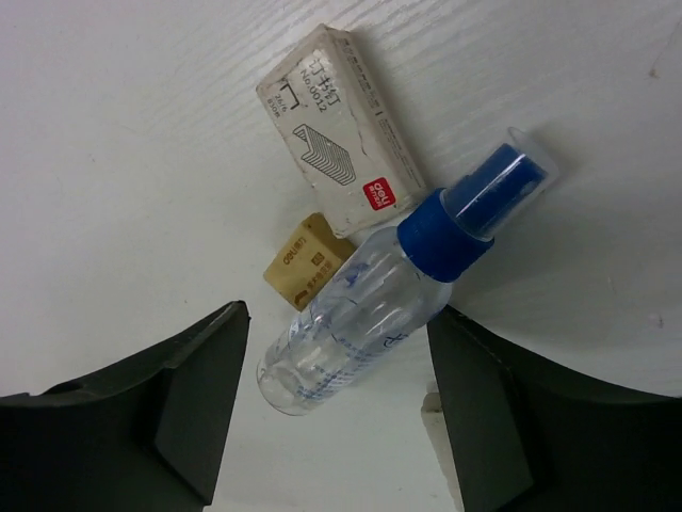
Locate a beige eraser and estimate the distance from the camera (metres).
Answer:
[307,262], 0.152 metres

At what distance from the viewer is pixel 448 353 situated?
0.123m

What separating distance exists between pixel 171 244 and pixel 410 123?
12.9 centimetres

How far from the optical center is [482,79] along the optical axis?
11.4 centimetres

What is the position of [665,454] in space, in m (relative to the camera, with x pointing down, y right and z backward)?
(0.022, 0.036, -0.046)

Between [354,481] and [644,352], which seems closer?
[644,352]

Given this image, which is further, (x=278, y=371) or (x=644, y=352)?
(x=278, y=371)

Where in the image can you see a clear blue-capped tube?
(367, 314)

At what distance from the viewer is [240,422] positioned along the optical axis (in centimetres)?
23.8

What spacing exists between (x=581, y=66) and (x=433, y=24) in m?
0.039

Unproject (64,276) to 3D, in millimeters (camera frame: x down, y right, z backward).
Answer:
(14, -168, -256)

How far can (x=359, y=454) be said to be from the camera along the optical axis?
20.3 centimetres

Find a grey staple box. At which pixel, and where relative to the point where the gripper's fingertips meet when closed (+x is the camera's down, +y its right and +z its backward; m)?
[341, 133], offset (-0.056, 0.001, 0.025)

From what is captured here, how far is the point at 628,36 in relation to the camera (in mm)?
97

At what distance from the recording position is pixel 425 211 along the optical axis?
0.110 m

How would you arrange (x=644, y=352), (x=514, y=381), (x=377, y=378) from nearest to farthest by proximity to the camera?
(x=514, y=381)
(x=644, y=352)
(x=377, y=378)

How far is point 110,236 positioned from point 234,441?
137mm

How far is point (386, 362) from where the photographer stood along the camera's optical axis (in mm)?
171

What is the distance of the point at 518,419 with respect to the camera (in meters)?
0.075

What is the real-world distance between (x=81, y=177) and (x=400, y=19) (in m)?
0.174
